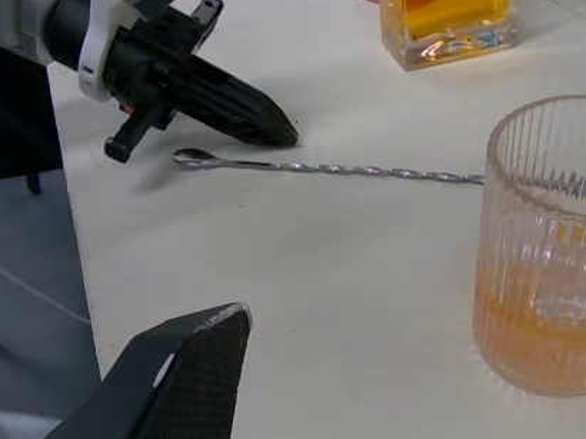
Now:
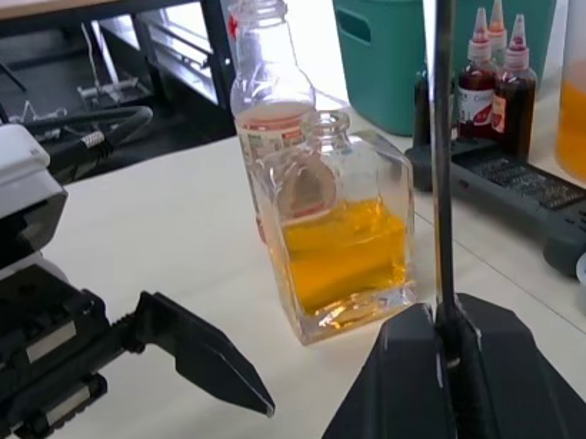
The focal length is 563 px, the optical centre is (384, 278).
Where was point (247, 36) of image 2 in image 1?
out of view
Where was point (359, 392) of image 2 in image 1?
on the gripper
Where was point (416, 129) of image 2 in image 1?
out of view
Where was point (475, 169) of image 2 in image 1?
out of view
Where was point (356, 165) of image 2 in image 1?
out of view
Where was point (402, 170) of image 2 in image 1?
out of view
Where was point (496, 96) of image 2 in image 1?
out of view
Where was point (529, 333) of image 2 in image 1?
on the gripper
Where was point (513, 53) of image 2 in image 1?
out of view
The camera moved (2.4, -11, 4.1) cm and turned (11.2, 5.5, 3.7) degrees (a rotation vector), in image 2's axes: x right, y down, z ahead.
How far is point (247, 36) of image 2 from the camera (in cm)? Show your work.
In image 1: out of view, so can't triangulate
Estimated depth ≈ 37.7 cm
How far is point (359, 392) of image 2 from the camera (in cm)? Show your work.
In image 1: it moves with the camera, so can't triangulate
Estimated depth ≈ 7.3 cm
